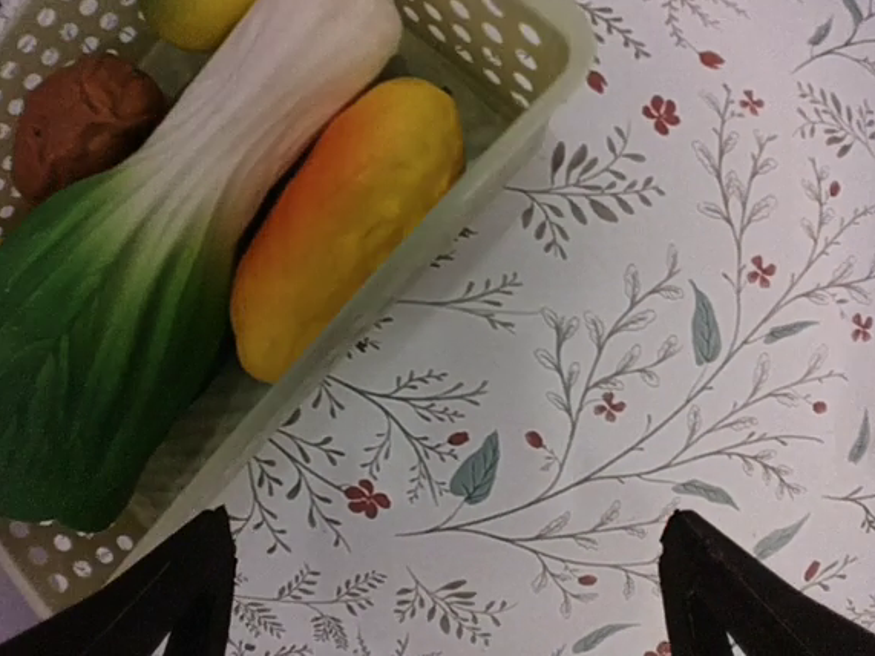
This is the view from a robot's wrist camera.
Side of the gripper the basket @ (526, 36) is on (as seen in the image): right
If the basket @ (526, 36) were picked up and set down at the green-and-white vegetable @ (160, 227), it would have traveled across the image to the left.
Along the image's vertical axis, the basket @ (526, 36) is displaced from the green-and-white vegetable @ (160, 227) in this direction: up.
